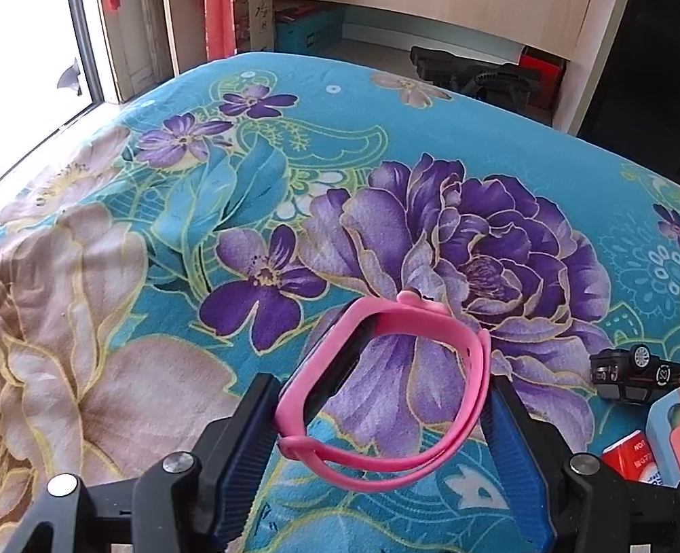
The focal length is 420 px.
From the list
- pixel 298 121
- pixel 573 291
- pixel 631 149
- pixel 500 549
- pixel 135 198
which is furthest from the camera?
pixel 631 149

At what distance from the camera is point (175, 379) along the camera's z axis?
18.0cm

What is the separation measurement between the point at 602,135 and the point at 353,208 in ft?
3.73

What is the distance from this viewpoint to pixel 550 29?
1004mm

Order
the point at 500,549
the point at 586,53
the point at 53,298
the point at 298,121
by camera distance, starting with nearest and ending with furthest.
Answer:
the point at 500,549 < the point at 53,298 < the point at 298,121 < the point at 586,53

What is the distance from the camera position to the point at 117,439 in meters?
0.16

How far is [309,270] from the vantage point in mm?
221

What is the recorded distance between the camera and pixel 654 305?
0.690 ft

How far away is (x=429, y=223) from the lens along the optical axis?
248mm

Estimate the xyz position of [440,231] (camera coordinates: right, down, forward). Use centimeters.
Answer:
(6.0, -2.7, 24.6)

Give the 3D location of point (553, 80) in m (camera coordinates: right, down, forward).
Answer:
(0.673, -0.633, 1.103)

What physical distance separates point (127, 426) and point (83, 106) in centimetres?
160.0

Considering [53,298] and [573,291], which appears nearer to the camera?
[53,298]

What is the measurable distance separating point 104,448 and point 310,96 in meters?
0.31

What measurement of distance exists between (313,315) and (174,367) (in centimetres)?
7.4

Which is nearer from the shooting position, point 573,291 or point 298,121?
point 573,291

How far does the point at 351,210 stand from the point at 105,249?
15.0 centimetres

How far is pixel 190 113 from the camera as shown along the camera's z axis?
0.32 meters

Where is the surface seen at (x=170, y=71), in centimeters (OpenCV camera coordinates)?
(-59.5, -69.3, 122.4)

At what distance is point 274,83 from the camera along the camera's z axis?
1.159ft

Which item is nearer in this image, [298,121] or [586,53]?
[298,121]

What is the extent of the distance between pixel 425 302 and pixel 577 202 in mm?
214

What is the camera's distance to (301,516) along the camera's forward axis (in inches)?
5.73
